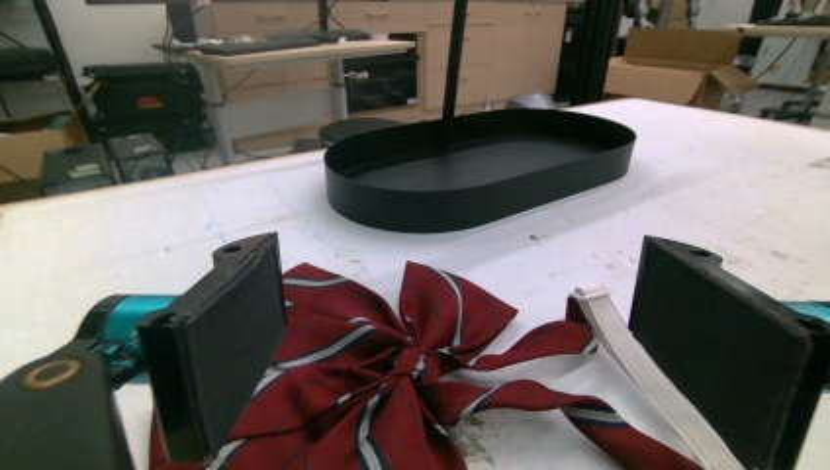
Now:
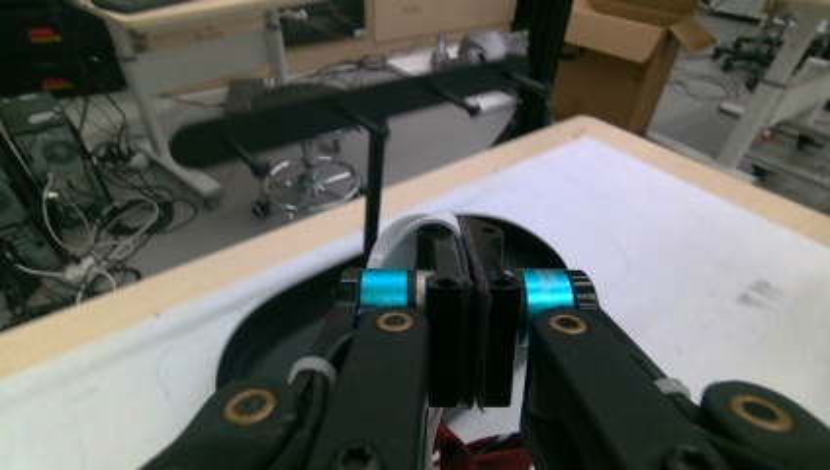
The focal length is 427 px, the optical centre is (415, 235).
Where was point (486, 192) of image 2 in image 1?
hidden
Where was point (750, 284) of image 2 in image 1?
[821, 159]
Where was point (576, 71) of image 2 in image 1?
hidden
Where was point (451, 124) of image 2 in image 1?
hidden
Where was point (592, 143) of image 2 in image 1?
[644, 102]
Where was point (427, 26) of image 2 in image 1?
[473, 97]
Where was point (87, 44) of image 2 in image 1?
[180, 109]
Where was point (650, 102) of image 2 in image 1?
hidden
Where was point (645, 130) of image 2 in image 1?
hidden
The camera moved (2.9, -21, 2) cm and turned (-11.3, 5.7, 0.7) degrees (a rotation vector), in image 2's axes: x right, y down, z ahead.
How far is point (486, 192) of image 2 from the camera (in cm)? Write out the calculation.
Same point in image 1: hidden, so can't triangulate
Estimated depth ≈ 50.8 cm
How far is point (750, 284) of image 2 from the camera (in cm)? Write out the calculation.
Same point in image 1: (821, 159)
Lens distortion: small
Corrected for the turn = (821, 159) rotated by (11.3, -5.7, -0.7) degrees = (764, 74)
Parallax in y = 74 - 284 = -210 px
Pixels from centre = 74 - 235 = -161 px
Depth = (focal length · move down - pixels from centre · move ahead) / parallax = (427 · (-21) - (-161) · 2) / (-210) = (-8967 - (-322)) / (-210) = -8645 / (-210) = 41.2 cm
